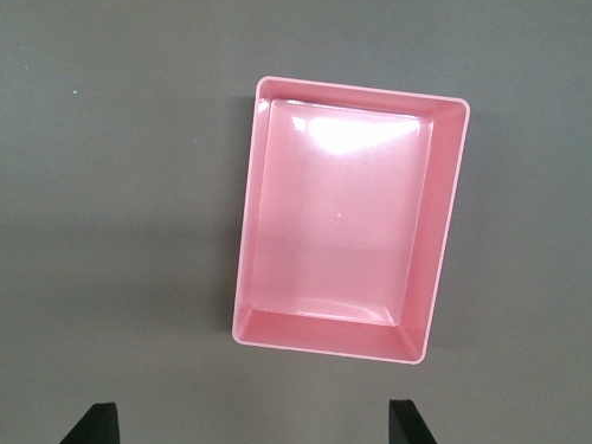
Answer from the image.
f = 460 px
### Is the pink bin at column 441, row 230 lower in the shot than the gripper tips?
No.

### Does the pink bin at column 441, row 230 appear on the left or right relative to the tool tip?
Right.

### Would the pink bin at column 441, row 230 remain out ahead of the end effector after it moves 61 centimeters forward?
No.

